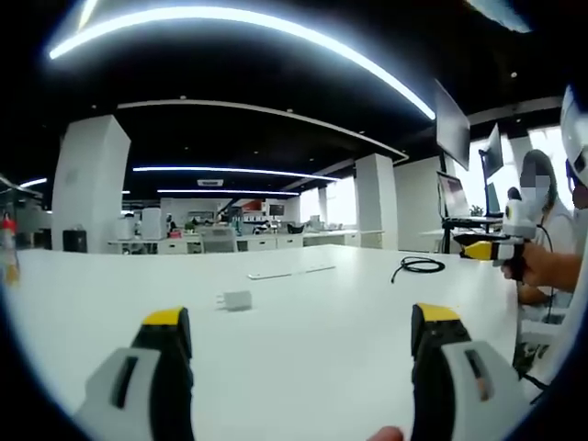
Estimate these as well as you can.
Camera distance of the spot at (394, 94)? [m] Roughly 2.358 m.
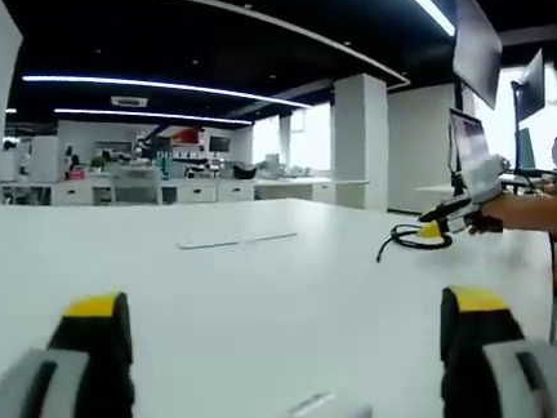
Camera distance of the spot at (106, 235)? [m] Roughly 0.561 m.
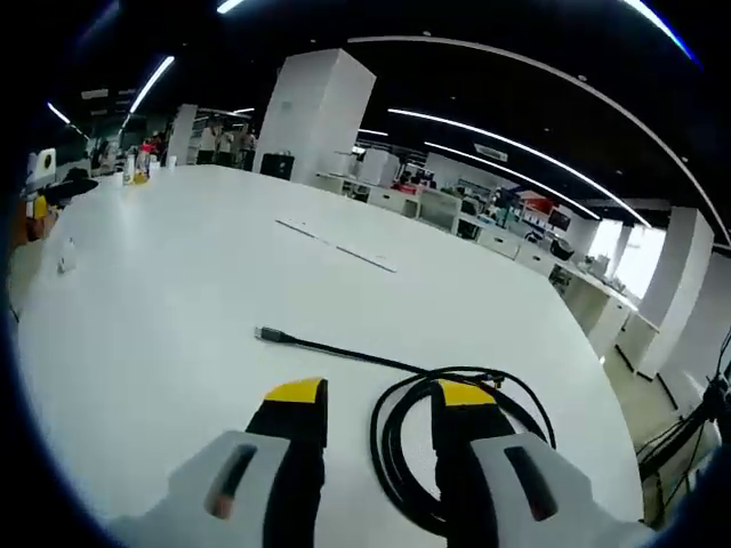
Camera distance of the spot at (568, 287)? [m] Roughly 2.318 m.
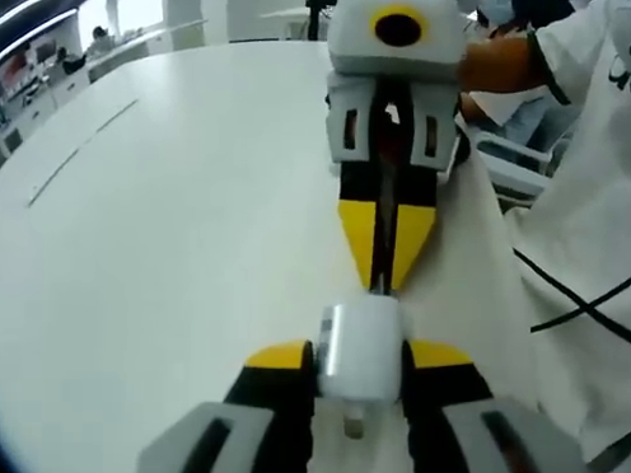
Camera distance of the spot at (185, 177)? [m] Roughly 0.228 m.
